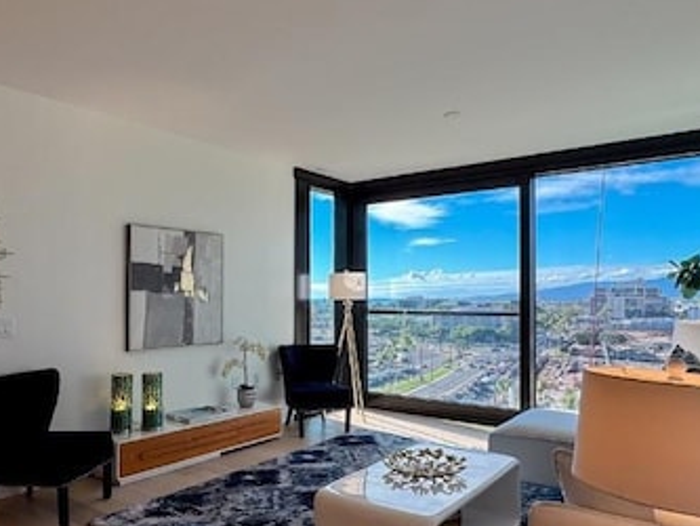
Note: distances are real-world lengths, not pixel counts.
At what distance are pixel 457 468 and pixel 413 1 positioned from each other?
222cm

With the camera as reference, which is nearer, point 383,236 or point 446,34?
point 446,34

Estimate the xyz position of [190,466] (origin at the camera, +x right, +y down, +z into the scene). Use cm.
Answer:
(-118, 148, 389)

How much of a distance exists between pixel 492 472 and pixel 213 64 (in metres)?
2.66

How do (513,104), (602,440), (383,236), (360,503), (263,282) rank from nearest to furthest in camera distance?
(602,440), (360,503), (513,104), (263,282), (383,236)

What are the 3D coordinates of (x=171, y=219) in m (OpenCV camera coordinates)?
(-1.47, -0.34, 4.41)

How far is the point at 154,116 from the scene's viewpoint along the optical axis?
159 inches

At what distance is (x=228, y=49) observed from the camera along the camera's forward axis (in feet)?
9.85

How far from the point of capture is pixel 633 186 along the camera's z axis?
5156 millimetres

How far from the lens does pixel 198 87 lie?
3.50 m

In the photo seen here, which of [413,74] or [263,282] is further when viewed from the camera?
[263,282]

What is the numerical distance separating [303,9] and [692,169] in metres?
3.78

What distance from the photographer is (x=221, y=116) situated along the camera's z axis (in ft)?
13.4

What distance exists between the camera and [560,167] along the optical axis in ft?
17.8

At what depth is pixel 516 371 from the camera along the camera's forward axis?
18.2 ft

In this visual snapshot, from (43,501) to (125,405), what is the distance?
80 centimetres

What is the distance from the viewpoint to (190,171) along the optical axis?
4.61 m

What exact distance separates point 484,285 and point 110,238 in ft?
11.8

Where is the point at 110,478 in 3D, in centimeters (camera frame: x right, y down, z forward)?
(-150, 134, 326)

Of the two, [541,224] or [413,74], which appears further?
[541,224]

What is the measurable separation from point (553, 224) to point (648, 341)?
1.29 meters

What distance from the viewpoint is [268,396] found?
530 cm

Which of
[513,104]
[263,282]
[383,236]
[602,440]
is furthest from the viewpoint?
[383,236]
